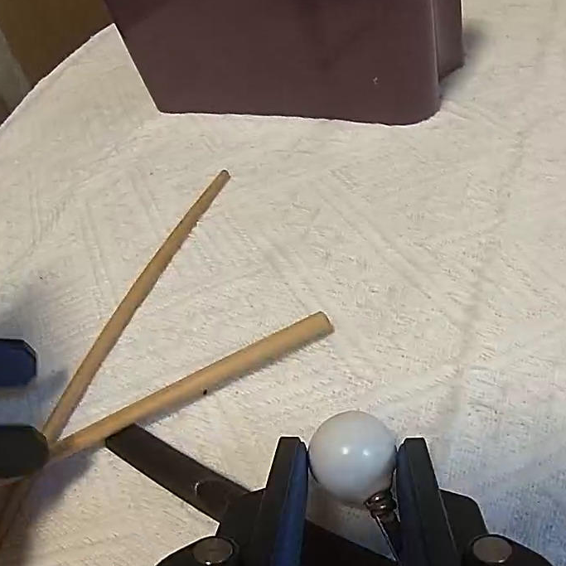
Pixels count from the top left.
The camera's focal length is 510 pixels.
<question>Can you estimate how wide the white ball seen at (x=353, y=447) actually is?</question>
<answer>0.022 metres</answer>
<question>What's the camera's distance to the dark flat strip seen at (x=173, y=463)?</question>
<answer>0.141 metres</answer>
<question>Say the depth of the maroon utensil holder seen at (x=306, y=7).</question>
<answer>0.186 metres</answer>
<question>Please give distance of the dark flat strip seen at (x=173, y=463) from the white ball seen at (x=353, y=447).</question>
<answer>0.060 metres</answer>
